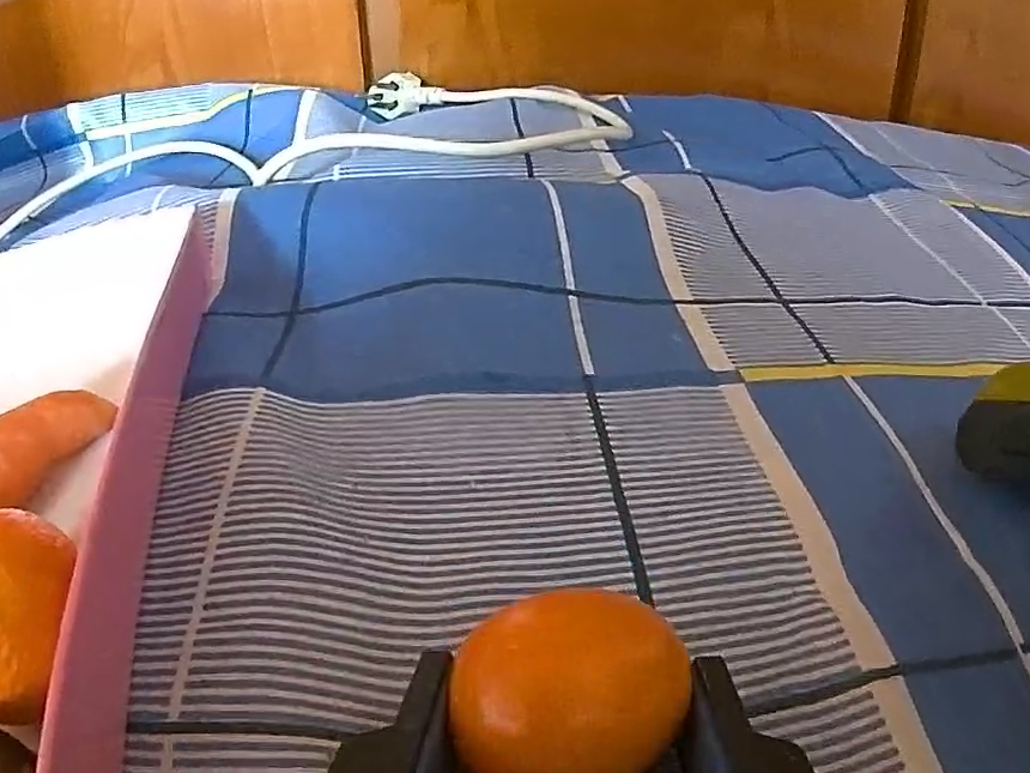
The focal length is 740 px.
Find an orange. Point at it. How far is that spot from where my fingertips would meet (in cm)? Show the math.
Where the fingertips would meet: at (566, 672), depth ~ 13.1 cm
Orange: at (571, 682), depth ~ 10.0 cm
Forward = object depth - fingertip depth = 10.0 - 13.1 = -3.1 cm
Right of the fingertips ~ 0.1 cm
Down from the fingertips ~ -0.7 cm
Straight-line distance = sqrt(forward**2 + right**2 + down**2) = sqrt((-3.1)**2 + 0.1**2 + (-0.7)**2) = 3.2 cm
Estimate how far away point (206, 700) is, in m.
0.12
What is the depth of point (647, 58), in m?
0.44
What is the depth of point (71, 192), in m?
0.33
